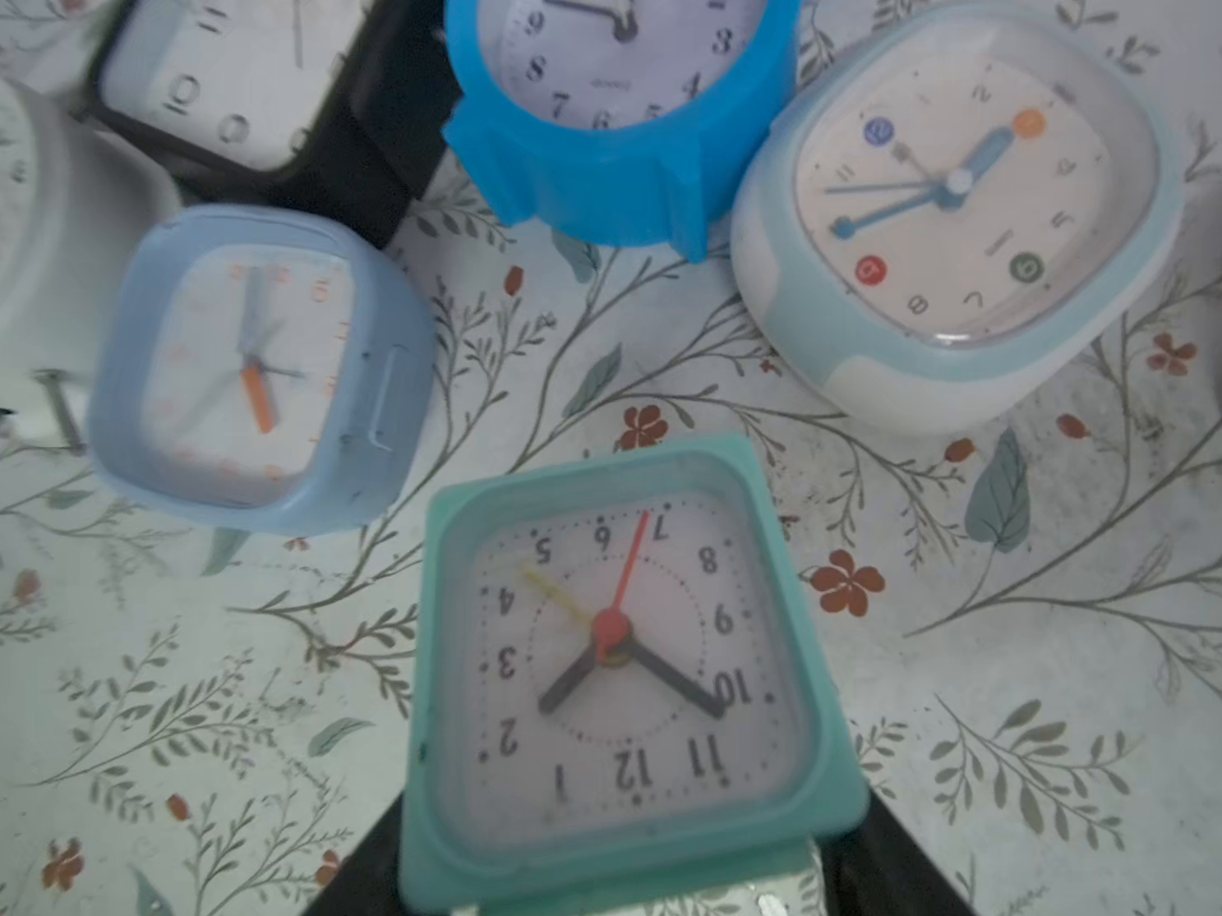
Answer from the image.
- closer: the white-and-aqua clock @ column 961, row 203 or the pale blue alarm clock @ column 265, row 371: white-and-aqua clock
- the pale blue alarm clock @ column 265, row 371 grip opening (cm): 10.2
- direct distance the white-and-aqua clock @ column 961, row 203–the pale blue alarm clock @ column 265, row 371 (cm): 20.5
